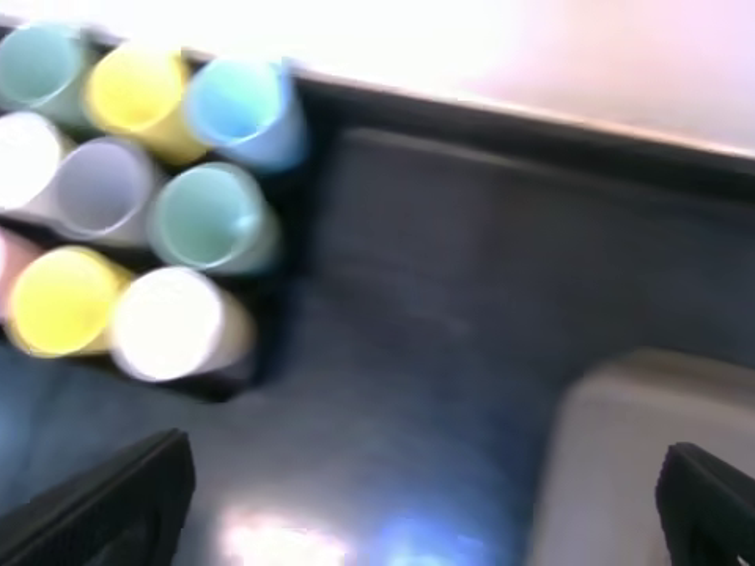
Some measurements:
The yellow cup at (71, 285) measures 7 cm across.
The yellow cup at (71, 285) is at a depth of 36 cm.
